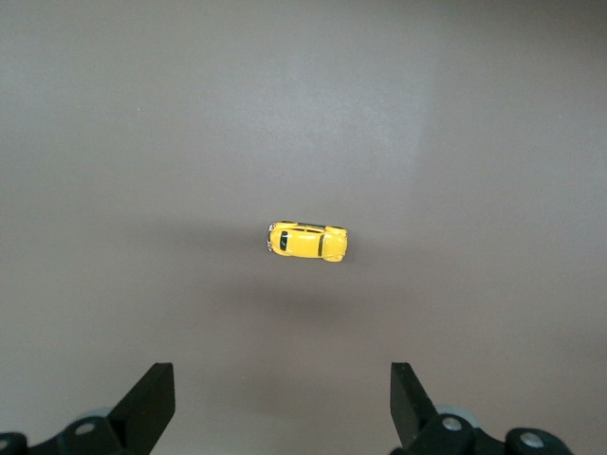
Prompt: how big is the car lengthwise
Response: 10.6 centimeters

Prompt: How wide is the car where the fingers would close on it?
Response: 4.4 centimeters

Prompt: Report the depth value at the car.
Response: 48.4 centimeters

